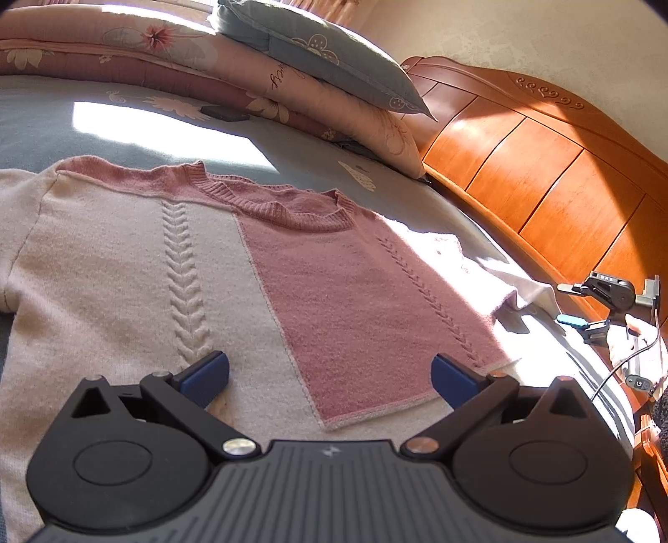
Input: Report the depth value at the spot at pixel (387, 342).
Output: roughly 0.221 m
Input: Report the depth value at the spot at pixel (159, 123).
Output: roughly 0.369 m
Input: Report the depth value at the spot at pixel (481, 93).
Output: roughly 1.006 m
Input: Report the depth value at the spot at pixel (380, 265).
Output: roughly 0.309 m
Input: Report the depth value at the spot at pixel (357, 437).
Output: roughly 0.146 m
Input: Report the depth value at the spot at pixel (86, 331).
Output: roughly 0.108 m
